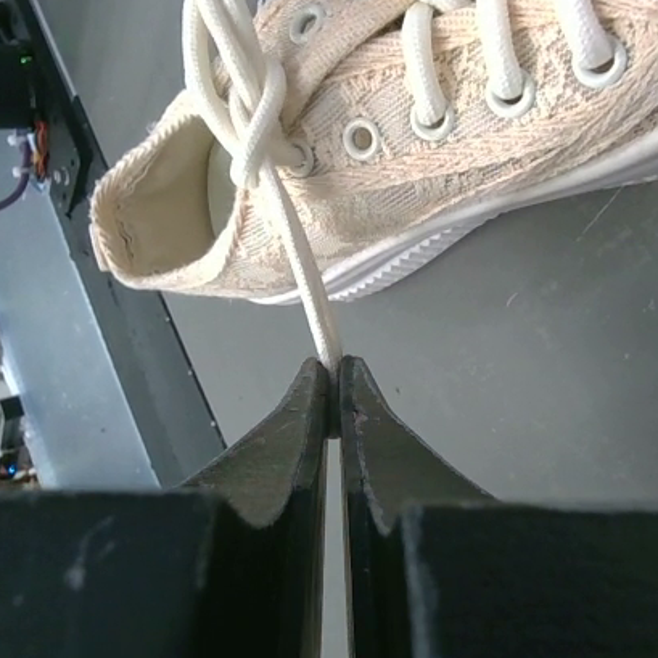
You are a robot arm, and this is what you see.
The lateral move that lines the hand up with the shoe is 0.028 meters right.
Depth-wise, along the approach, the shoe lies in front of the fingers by 0.022 meters.
